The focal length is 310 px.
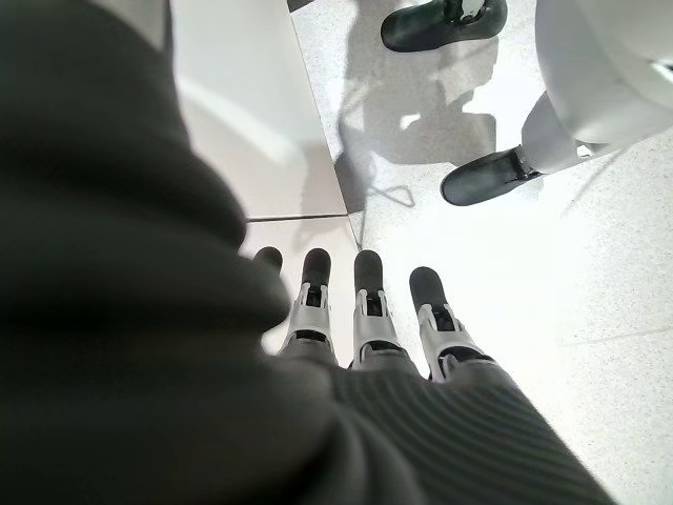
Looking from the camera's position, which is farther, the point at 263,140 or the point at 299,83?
the point at 299,83

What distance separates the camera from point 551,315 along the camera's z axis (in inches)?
18.59

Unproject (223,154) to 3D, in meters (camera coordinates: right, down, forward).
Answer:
(-0.064, -0.075, 0.232)

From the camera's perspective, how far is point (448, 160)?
0.50 metres

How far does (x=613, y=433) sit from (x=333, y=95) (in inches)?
27.30

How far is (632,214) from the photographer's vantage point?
431mm

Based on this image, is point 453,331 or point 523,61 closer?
point 453,331

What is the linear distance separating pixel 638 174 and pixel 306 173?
18.48 inches

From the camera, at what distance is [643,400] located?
17.31 inches

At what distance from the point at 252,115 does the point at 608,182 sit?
1.647 feet

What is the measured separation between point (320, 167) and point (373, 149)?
158mm

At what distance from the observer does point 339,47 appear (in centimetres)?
52.8

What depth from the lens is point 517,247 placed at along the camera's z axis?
1.571ft

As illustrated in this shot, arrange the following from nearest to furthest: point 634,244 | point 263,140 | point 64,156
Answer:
point 64,156
point 263,140
point 634,244

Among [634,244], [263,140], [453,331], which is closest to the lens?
[453,331]

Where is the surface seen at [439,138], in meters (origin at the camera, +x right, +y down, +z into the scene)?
(0.207, -0.186, 0.497)

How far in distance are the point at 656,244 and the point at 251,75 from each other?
58.1cm

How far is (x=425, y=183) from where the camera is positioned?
0.51 meters

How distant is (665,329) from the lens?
1.399ft

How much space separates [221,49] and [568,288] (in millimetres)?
552

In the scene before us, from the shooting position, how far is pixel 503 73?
0.46m

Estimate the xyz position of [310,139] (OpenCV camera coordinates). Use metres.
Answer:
(0.002, -0.155, 0.418)

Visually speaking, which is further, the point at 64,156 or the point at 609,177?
the point at 609,177
